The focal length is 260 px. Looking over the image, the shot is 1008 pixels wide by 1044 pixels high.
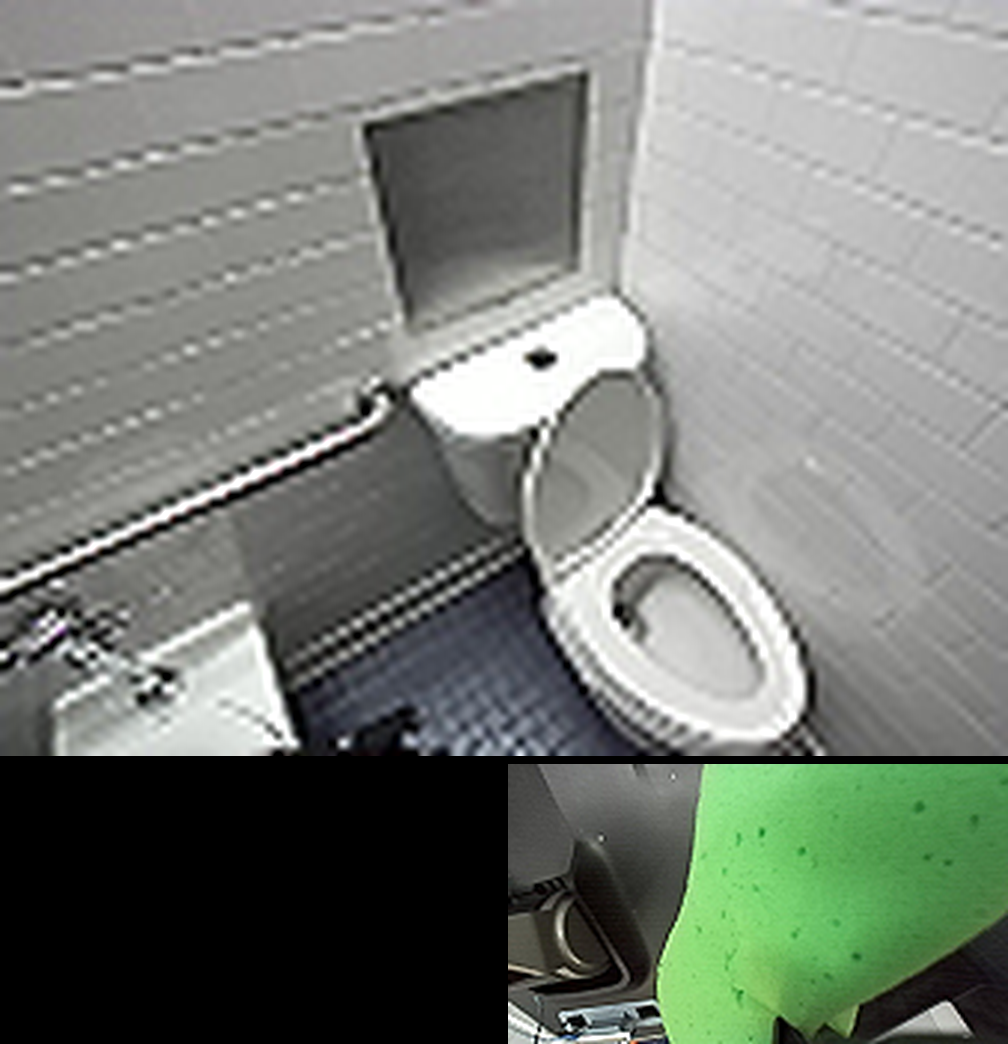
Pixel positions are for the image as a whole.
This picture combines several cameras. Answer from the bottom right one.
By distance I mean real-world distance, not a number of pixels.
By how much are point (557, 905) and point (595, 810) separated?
14.6 cm

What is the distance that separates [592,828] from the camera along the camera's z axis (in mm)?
375

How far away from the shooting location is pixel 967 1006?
0.46m

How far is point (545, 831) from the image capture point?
0.38m

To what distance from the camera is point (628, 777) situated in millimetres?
347

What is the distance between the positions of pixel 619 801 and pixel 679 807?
0.09 m

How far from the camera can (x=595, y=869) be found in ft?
1.28

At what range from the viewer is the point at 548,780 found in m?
0.36

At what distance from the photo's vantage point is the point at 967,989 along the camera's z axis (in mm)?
479

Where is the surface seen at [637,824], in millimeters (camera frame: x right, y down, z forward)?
(-161, -116, 369)

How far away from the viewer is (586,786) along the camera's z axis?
13.88 inches

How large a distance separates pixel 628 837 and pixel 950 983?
2.088ft

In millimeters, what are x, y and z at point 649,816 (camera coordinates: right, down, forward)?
(-142, -126, 363)

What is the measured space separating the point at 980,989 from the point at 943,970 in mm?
65

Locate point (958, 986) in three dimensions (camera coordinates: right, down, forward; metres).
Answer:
(0.398, 0.152, 0.493)

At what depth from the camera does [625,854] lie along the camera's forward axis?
1.240ft
